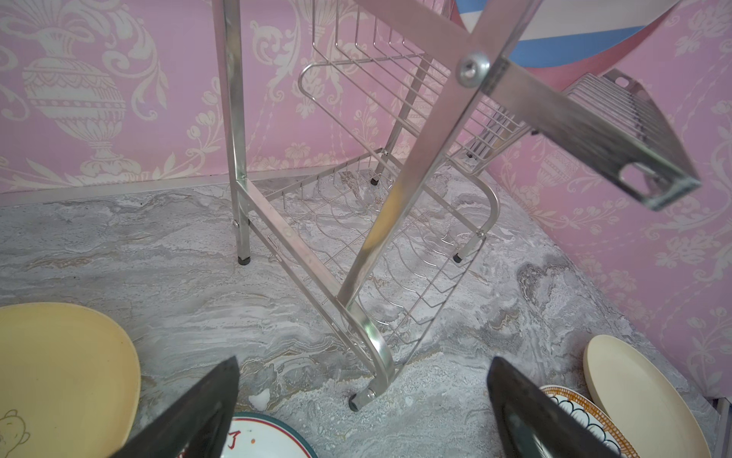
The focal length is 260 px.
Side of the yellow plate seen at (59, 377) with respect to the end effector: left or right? Left
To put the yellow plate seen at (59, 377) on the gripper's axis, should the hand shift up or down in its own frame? Down
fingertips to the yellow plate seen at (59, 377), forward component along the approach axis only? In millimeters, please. 94mm
